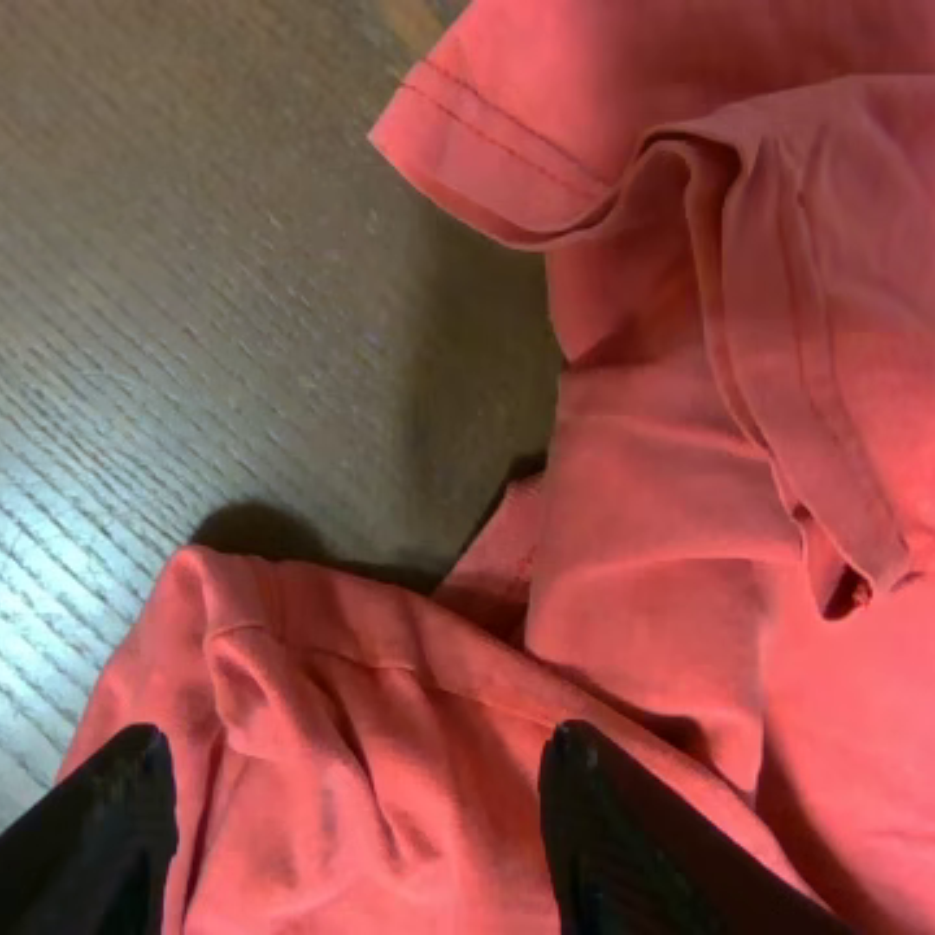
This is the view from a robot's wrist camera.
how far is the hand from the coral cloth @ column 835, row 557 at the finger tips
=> Straight-line range from the fingertips to the coral cloth @ column 835, row 557: 12.3 centimeters.
